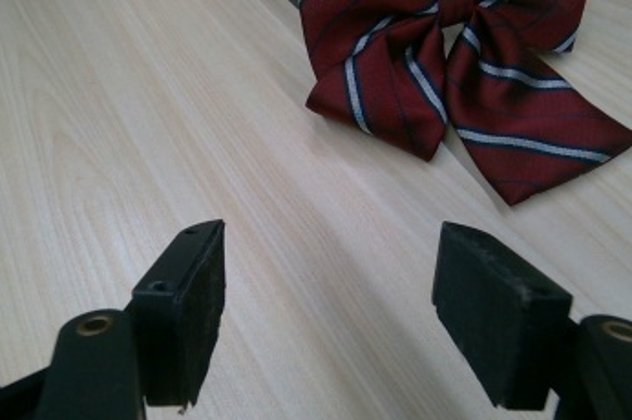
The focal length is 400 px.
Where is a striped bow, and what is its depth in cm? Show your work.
Location: (537, 136)
Edge pixels: (307, 102), (589, 102)
Apparent size = 589 - 307 = 282 px
Actual size ≈ 12.7 cm
Depth = focal length * actual size / apparent size = 400 * 12.7 / 282 = 18.0 cm
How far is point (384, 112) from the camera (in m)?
0.176
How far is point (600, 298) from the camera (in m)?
0.152
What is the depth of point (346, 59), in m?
0.181
